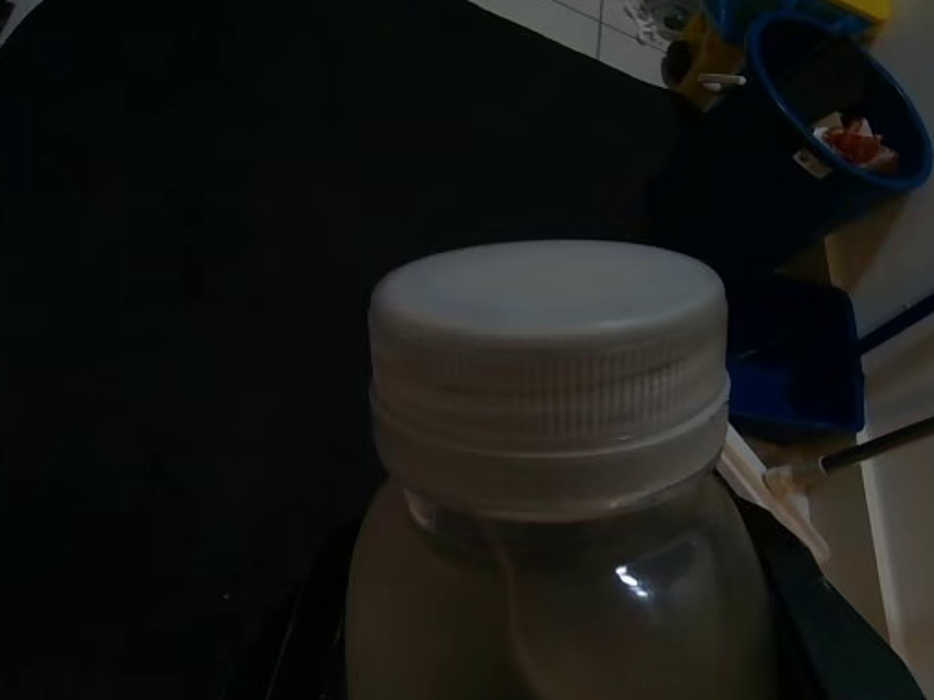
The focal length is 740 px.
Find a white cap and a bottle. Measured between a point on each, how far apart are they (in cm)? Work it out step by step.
White cap: pixel (549, 386), depth: about 6.0 cm
Bottle: pixel (558, 614), depth: about 6.3 cm
Gap in the image plane: about 2.0 cm
Depth gap = 6.3 - 6.0 = 0.3 cm
Distance = sqrt(gap in the image plane^2 + depth gap^2) = sqrt(2.0^2 + 0.3^2) = 2.0 cm
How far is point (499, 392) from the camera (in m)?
0.061
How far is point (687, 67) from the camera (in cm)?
76.9
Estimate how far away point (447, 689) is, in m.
0.067
